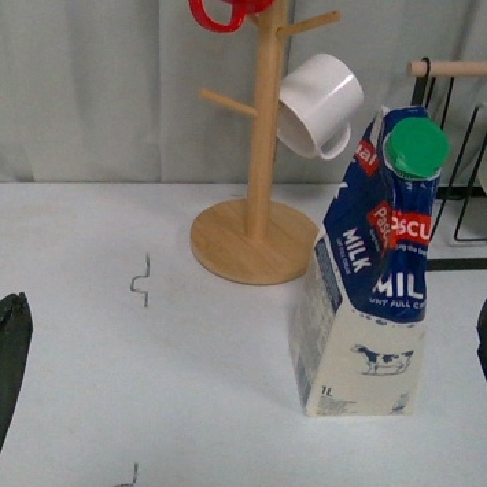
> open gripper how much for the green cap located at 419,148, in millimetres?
Just about 30 mm.
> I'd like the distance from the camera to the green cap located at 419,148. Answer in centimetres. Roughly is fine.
27 cm from the camera.
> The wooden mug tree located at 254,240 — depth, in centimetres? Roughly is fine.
Around 51 cm.
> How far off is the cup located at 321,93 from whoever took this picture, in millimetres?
448 mm.
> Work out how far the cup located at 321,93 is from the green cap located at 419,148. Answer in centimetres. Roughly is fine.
roughly 19 cm
